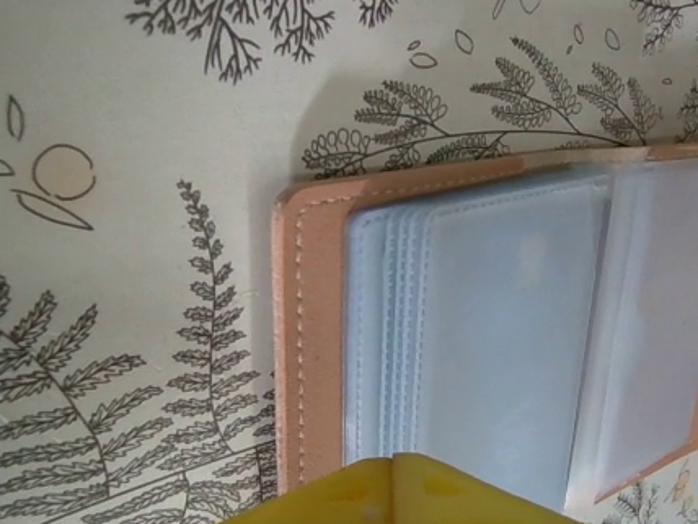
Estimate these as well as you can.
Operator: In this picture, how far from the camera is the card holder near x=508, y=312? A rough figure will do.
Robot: 12 centimeters
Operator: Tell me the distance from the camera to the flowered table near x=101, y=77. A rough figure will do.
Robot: 8 centimeters
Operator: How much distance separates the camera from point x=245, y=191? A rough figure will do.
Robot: 10 centimeters
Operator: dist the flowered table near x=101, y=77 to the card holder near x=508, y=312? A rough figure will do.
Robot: 8 centimeters
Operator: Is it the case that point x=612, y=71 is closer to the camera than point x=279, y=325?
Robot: No
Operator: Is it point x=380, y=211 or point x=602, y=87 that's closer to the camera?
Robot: Point x=380, y=211
